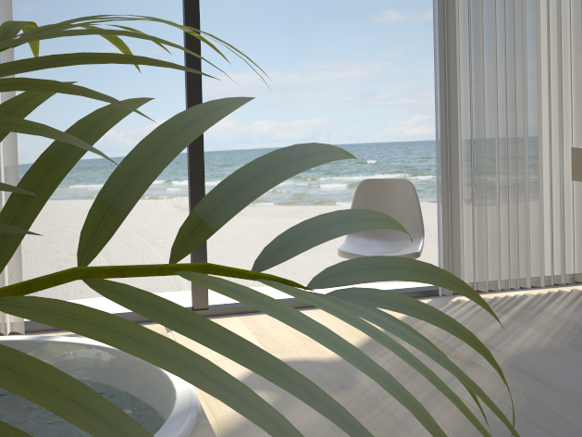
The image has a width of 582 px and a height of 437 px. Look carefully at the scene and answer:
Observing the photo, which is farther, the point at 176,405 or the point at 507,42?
the point at 507,42

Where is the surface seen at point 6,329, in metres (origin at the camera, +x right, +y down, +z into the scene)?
(-1.30, 0.50, 3.75)

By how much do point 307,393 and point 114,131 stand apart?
1403 centimetres

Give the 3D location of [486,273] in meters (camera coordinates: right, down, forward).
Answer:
(1.01, 0.28, 4.40)

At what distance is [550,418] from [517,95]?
2.02m

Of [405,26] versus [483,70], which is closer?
[483,70]

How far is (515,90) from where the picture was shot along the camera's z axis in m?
4.30

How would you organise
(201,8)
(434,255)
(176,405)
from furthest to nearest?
1. (434,255)
2. (201,8)
3. (176,405)

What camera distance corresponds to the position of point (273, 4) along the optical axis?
46.3 ft

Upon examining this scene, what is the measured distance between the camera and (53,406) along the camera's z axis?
250mm

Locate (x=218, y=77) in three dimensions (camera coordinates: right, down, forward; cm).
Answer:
(-126, -247, 1417)

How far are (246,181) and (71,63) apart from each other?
11cm

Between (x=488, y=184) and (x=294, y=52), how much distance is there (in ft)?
33.8

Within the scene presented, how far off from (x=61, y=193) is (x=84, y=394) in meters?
14.0

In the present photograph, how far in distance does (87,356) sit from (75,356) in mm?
56

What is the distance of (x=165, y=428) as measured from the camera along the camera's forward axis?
2.40 meters

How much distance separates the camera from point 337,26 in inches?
561

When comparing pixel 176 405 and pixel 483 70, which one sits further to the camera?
pixel 483 70

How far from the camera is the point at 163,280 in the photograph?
47.6ft

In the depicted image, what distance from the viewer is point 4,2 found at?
358 centimetres

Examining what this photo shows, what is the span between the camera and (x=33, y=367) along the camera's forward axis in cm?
27

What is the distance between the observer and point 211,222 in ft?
1.25

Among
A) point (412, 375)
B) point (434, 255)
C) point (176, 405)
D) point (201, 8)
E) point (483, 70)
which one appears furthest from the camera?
point (434, 255)
